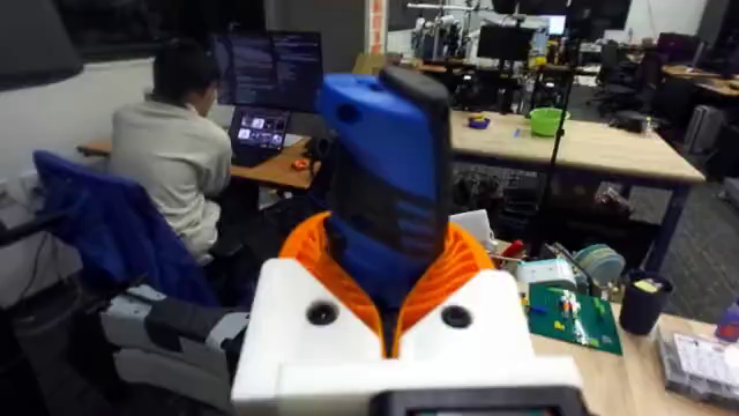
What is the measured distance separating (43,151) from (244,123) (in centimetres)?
84.4

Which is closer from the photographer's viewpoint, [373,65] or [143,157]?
[143,157]

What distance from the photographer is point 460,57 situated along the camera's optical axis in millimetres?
4663

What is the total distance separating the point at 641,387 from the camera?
2.242 ft

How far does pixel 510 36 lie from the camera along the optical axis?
4.646 metres

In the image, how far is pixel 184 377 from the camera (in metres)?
0.510

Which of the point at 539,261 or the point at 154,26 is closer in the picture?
the point at 539,261

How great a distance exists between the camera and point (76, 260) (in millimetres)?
2169

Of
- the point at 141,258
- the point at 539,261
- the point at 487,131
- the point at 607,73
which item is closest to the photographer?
the point at 539,261

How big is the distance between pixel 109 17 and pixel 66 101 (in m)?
0.505

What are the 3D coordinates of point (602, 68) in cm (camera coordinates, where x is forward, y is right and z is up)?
(603.6, 325.4, 190.8)

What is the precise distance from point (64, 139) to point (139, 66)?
0.580 m

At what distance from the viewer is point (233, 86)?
2047mm

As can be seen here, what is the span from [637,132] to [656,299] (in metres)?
2.270

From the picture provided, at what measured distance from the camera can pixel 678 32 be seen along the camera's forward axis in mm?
5676

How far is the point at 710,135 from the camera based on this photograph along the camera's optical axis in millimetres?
3778

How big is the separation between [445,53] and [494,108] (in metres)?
1.591

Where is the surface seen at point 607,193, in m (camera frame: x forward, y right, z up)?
(2.786, 1.539, 0.055)

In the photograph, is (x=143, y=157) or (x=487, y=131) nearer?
(x=143, y=157)

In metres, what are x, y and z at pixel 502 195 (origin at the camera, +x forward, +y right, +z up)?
(2.910, 0.882, 0.042)

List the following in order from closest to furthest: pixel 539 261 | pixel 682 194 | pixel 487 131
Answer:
pixel 539 261 < pixel 682 194 < pixel 487 131

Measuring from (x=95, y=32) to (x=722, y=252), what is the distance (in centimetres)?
386.2

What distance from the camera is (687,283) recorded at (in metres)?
2.382
